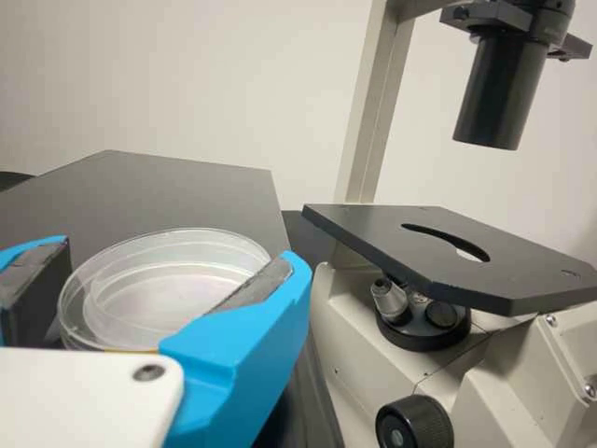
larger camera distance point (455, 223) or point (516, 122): point (455, 223)
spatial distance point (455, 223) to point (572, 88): 0.885 meters
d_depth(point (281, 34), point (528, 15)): 0.707 meters
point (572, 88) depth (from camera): 1.020 meters
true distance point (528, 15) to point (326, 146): 0.802 meters
